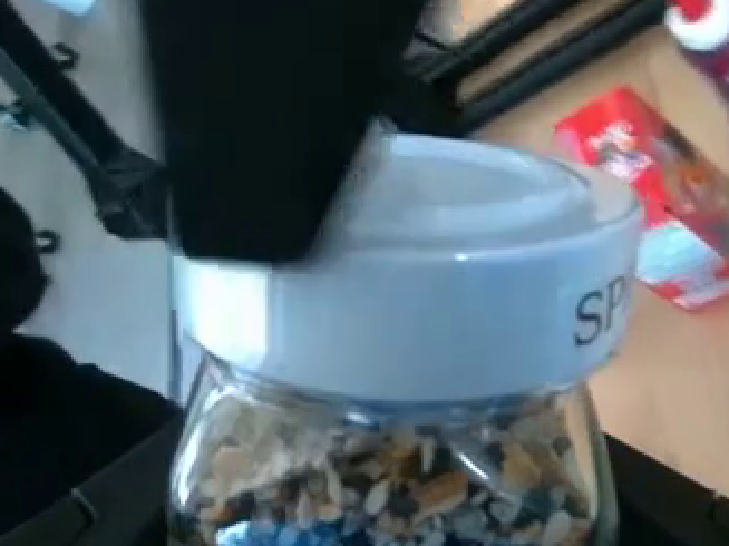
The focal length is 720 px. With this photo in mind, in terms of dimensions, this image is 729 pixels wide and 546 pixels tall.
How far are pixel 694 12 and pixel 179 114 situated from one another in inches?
14.78

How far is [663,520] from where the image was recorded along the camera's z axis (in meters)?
0.071

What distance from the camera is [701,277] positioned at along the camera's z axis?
374 mm

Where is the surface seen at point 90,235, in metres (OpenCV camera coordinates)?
(-1.233, -0.171, 3.171)

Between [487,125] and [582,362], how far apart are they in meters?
0.529

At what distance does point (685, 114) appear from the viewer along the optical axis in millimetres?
463

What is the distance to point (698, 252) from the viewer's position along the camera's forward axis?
13.75 inches

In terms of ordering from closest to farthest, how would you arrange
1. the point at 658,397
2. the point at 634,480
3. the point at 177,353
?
1. the point at 634,480
2. the point at 658,397
3. the point at 177,353

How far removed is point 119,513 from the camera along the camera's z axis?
0.068 m

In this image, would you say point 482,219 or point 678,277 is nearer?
point 482,219

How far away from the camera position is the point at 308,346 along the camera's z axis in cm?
5.7

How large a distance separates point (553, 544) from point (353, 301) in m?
0.028

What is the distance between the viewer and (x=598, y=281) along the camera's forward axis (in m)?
0.062

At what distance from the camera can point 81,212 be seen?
3.316 m

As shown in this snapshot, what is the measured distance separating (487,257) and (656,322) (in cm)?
41.3

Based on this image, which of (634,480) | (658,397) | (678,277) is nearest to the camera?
(634,480)

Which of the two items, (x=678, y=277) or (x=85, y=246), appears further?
(x=85, y=246)

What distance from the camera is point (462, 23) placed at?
2.059ft

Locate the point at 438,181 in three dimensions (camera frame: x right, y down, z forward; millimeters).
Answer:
(7, -9, 73)

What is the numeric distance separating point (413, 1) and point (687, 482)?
62mm

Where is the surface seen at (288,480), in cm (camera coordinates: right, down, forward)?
(-0.7, 1.8, 6.1)

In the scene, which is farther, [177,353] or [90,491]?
[177,353]
